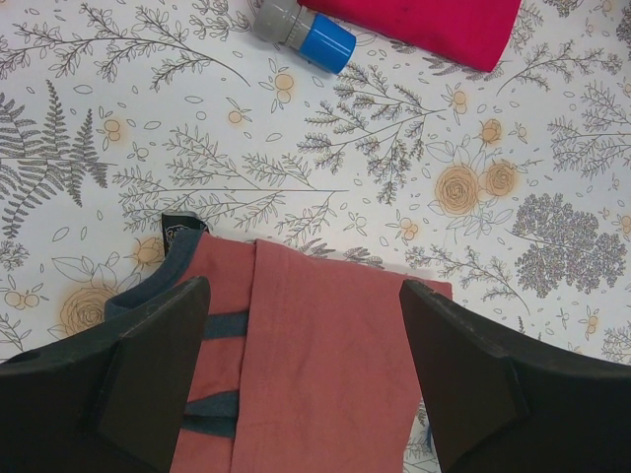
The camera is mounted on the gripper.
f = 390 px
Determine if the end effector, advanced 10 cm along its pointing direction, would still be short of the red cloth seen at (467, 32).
Yes.
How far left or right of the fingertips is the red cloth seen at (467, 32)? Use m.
right by 0.117
